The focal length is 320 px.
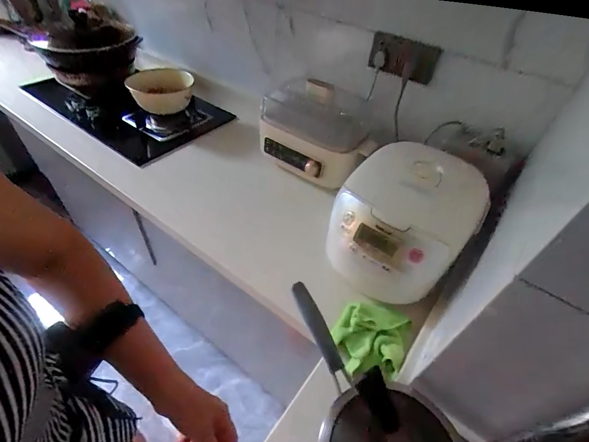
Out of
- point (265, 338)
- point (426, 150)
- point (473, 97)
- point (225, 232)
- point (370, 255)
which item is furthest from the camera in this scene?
point (265, 338)

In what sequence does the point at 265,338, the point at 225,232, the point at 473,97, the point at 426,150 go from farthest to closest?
the point at 265,338, the point at 225,232, the point at 473,97, the point at 426,150

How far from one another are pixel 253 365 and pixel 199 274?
446 millimetres

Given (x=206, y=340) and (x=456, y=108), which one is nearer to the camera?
(x=456, y=108)

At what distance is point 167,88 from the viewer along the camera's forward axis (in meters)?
1.11

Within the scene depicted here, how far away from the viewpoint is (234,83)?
1.08 metres

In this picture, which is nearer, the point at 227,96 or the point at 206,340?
the point at 227,96

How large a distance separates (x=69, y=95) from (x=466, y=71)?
1323 millimetres

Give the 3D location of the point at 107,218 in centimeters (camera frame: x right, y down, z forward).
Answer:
(-67.3, -0.9, 115.4)

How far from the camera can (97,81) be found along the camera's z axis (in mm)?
1194

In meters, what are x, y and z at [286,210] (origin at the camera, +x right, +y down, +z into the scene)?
(-0.024, -0.032, 0.998)

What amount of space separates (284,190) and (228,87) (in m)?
0.42

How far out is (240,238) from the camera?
1.10m

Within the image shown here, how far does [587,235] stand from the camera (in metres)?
0.25

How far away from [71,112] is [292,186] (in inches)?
34.55

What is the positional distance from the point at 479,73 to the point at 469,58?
0.241ft

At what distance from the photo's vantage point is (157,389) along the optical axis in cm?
40.4

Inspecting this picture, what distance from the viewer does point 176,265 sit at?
1.16 meters

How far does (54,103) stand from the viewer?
1188mm

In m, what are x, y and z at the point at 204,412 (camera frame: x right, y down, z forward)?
(-0.114, 0.243, 0.407)

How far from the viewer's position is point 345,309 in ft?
2.06

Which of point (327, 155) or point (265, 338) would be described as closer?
point (327, 155)
